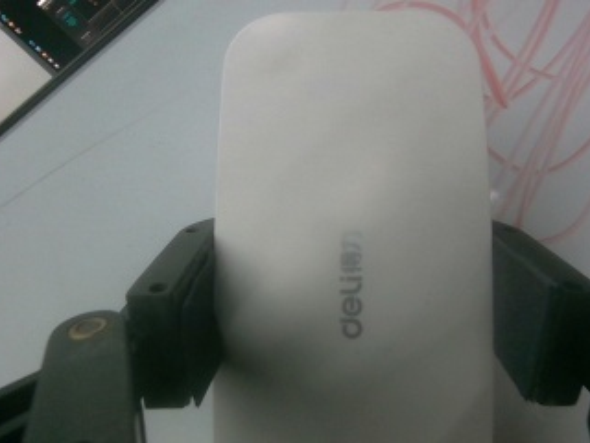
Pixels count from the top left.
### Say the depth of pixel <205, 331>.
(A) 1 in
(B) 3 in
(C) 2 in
(B)

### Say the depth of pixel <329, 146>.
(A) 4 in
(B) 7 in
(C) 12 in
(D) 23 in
(A)

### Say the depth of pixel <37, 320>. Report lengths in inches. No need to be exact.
5 in

